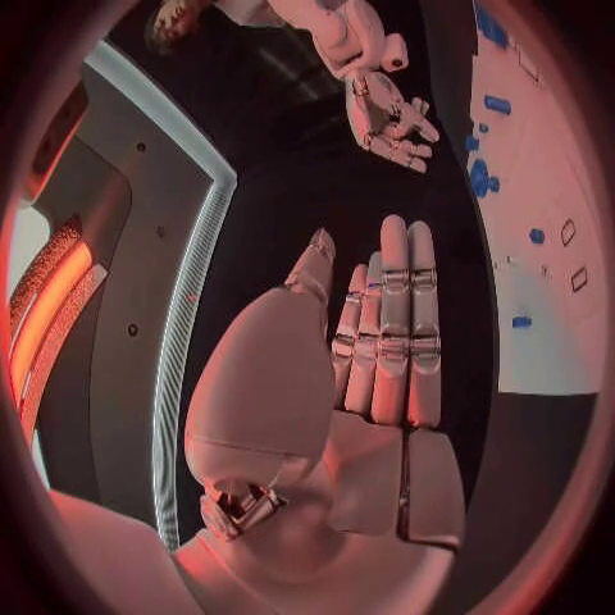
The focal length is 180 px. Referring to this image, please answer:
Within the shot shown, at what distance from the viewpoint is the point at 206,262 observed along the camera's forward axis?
1.298m

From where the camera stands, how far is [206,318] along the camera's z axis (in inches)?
44.13

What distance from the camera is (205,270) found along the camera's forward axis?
50.49 inches

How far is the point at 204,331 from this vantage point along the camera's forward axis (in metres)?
1.097

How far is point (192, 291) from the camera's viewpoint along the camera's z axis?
120.8 centimetres

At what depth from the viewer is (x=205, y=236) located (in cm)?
130.5

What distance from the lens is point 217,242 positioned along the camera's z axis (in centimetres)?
135.7

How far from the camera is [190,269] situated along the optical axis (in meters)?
1.213
